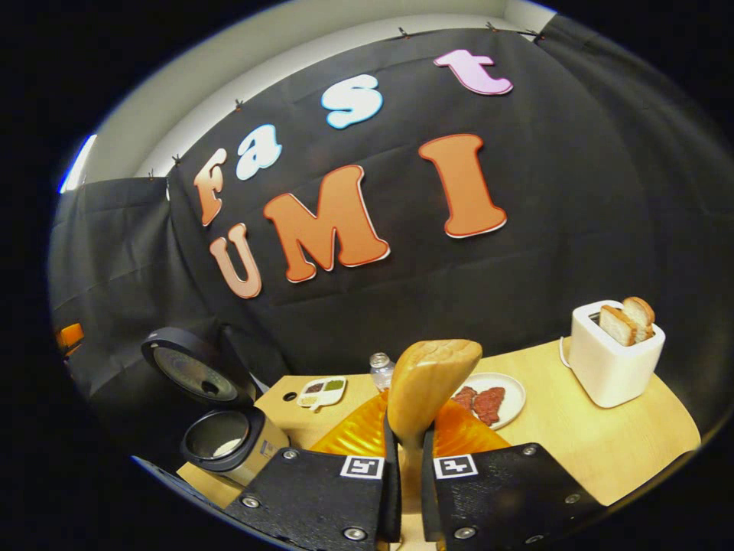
In this picture, how far from the camera is the surface at (442, 254) (cm)?
roughly 58.1 centimeters
Measure how far the surface at (480, 284) and the surface at (519, 440) are from each other. Report lengths in cm.
roughly 42.3 centimeters
Find a small bottle and give the pixel.
(379, 370)
